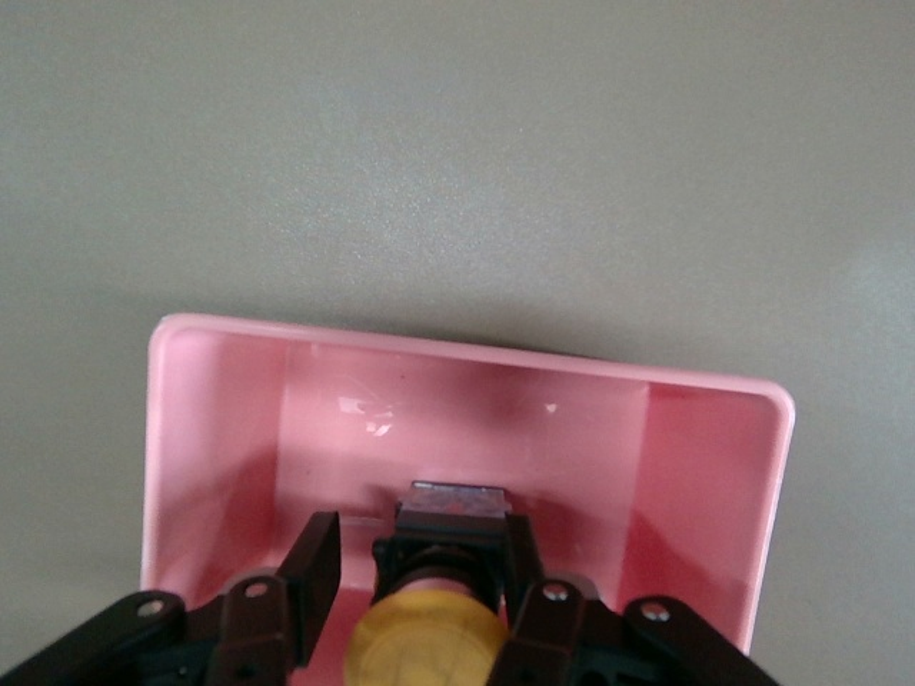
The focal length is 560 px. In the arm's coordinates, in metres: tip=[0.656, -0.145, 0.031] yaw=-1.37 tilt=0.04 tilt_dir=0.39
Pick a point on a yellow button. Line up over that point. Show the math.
Yellow button: at (418, 636)
Where the gripper would land: (424, 546)
Error right in the image ≈ 0.001 m
Error up in the image ≈ 0.001 m
Image right, in the arm's axes = (cos(yaw), sin(yaw)) = (cos(-1.37), sin(-1.37)) = (0.199, -0.980)
Image up, in the arm's axes = (-sin(yaw), cos(yaw)) = (0.980, 0.199)
Move = error right · image right + error up · image up = 0.001 · (0.199, -0.980) + 0.001 · (0.980, 0.199) = (0.001, -0.001) m
Target = tip + move = (0.656, -0.145) + (0.001, -0.001) = (0.657, -0.146) m
Length of the move = √(0.001² + (-0.001)²) = 0.001 m
Already lined up (within 0.02 m)? 0.001 < 0.02, so yes
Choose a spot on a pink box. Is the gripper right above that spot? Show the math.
Pink box: at (644, 470)
Where the gripper would land: (424, 546)
Error right in the image ≈ 0.073 m
Error up in the image ≈ 0.014 m
Image right, in the arm's axes = (cos(yaw), sin(yaw)) = (cos(-1.37), sin(-1.37)) = (0.199, -0.980)
Image up, in the arm's axes = (-sin(yaw), cos(yaw)) = (0.980, 0.199)
Move = error right · image right + error up · image up = 0.073 · (0.199, -0.980) + 0.014 · (0.980, 0.199) = (0.028, -0.069) m
Target = tip + move = (0.656, -0.145) + (0.028, -0.069) = (0.684, -0.214) m
Length of the move = √(0.028² + (-0.069)²) = 0.074 m
Lined up (within 0.02 m)? 0.074 ≥ 0.02, so no
